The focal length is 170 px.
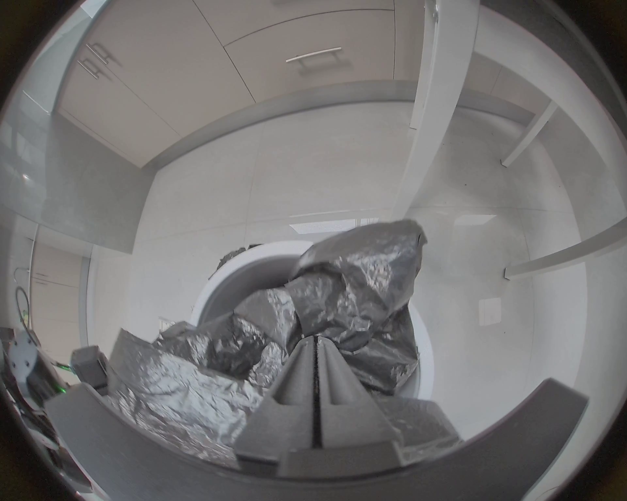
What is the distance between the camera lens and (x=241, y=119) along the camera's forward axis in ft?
1.786

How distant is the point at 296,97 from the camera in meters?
0.463

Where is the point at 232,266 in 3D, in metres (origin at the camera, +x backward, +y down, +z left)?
(-0.149, 0.014, 0.076)

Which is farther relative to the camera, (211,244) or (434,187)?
(211,244)

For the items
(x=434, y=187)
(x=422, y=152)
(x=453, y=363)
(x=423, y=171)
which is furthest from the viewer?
(x=434, y=187)

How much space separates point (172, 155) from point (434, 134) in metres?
1.106

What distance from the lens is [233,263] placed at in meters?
0.150

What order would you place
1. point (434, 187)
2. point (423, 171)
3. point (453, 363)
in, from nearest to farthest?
1. point (423, 171)
2. point (453, 363)
3. point (434, 187)

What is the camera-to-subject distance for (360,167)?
1.376ft

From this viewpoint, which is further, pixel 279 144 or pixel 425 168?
pixel 279 144

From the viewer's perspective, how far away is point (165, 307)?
0.481m

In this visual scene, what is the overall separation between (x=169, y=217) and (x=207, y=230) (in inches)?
11.15

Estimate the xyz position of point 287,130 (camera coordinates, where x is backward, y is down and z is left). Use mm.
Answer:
(-518, -429, 90)

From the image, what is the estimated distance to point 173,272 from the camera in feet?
1.646

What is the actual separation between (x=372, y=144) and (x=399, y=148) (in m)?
0.078

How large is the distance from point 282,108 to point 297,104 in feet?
0.193

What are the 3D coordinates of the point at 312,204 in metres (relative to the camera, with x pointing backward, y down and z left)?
(-0.428, -0.122, 0.002)

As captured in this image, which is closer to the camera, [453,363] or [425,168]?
[425,168]

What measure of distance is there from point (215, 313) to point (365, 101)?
0.755 metres

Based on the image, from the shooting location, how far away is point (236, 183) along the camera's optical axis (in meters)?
0.512

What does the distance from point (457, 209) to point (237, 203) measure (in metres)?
0.620

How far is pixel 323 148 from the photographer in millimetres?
462

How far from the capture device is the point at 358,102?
0.483 metres
